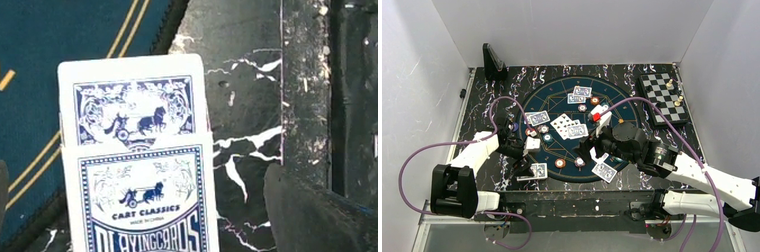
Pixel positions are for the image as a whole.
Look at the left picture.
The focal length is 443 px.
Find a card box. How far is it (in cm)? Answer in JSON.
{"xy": [141, 218], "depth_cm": 19.0}
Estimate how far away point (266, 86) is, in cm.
22.1
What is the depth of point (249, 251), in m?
0.221
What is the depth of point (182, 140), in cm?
19.3
